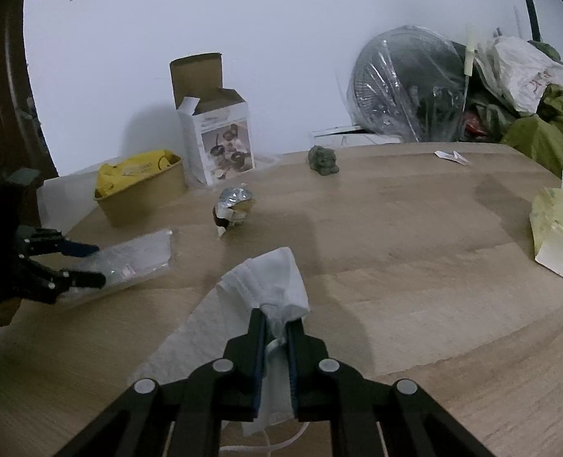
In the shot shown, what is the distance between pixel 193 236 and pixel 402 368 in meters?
0.265

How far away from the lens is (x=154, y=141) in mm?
661

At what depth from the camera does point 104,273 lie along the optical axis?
222mm

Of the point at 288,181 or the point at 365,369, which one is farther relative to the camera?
the point at 288,181

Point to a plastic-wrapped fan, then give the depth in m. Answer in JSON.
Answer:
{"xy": [407, 88], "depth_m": 0.605}

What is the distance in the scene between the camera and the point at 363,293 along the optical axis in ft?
0.642

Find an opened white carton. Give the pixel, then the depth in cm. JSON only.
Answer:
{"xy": [221, 138], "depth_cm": 38.1}

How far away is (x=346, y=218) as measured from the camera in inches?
11.39

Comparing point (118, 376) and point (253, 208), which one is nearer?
point (118, 376)

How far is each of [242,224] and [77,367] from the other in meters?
0.250

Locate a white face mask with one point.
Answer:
(270, 283)

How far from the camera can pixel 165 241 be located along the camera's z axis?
26.4 cm

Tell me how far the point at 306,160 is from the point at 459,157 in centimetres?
31.6

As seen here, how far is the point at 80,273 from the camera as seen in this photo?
0.640 ft

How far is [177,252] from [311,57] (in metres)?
0.710

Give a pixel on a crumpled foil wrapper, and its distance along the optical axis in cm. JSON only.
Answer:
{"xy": [234, 208], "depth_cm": 27.6}

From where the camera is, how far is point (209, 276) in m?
0.237

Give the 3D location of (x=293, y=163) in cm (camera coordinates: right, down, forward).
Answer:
(2.1, -11.9, 45.4)

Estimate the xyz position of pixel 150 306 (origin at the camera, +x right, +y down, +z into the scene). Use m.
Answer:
(-0.126, 0.073, 0.210)

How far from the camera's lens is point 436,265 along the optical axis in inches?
8.05

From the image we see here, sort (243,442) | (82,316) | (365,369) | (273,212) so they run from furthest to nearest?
(273,212) → (82,316) → (365,369) → (243,442)
